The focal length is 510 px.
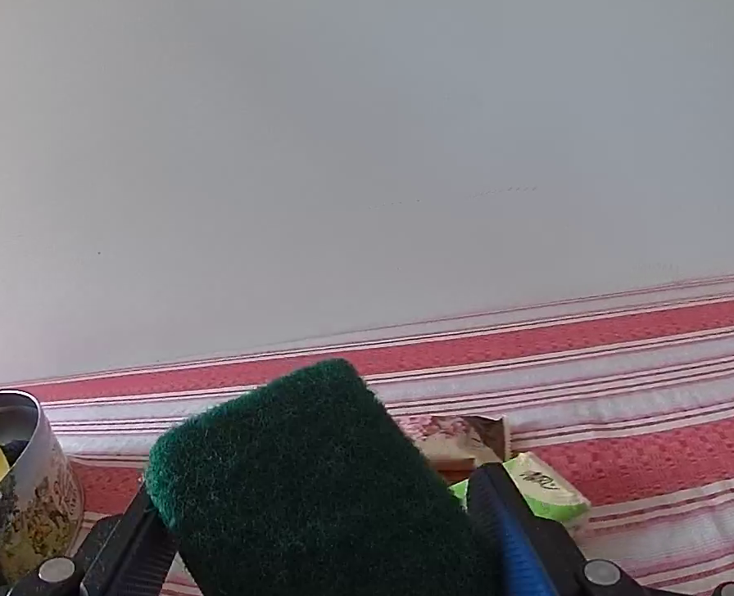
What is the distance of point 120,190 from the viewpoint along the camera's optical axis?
453mm

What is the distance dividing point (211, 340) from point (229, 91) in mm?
247

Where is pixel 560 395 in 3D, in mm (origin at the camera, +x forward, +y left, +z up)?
(304, -125, -60)

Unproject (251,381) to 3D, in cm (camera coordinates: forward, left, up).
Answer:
(41.6, 9.8, -7.1)

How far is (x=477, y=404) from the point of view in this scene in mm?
314

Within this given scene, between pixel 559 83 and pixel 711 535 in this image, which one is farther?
pixel 559 83

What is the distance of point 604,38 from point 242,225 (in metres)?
0.38

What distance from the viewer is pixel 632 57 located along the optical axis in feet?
1.22

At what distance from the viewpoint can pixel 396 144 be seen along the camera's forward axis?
42.1 cm

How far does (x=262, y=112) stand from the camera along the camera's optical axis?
1.376 feet

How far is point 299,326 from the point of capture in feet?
1.59

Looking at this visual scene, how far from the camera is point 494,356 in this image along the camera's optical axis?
1.232 feet

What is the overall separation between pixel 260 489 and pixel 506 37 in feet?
1.36

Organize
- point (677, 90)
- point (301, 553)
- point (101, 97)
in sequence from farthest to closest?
point (101, 97), point (677, 90), point (301, 553)

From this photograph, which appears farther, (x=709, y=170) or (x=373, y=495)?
(x=709, y=170)

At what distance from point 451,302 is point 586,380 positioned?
6.82 inches

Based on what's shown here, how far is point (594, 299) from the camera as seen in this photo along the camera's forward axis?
1.447 feet

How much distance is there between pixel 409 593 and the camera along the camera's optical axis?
0.265ft

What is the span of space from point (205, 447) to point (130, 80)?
445mm

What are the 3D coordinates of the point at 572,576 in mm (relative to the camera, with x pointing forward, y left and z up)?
(70, -35, -45)

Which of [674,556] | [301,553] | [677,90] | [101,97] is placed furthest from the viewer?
[101,97]

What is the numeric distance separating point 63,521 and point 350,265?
0.32m

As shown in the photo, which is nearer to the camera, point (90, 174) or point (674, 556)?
point (674, 556)
